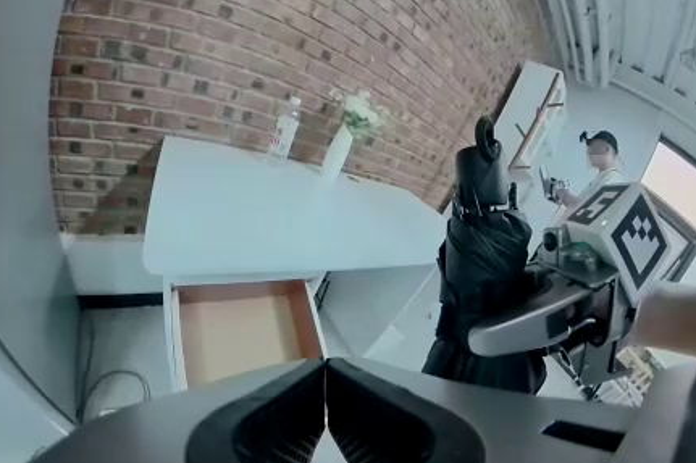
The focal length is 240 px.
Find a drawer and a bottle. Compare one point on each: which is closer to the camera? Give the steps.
Drawer: pixel (233, 329), depth ≈ 50.8 cm
Bottle: pixel (288, 126), depth ≈ 69.4 cm
Comparison: 50.8 < 69.4
Answer: drawer
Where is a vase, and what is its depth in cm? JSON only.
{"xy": [341, 142], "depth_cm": 81.5}
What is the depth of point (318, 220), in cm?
56.9
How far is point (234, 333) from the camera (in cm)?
50.5
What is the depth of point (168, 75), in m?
0.55
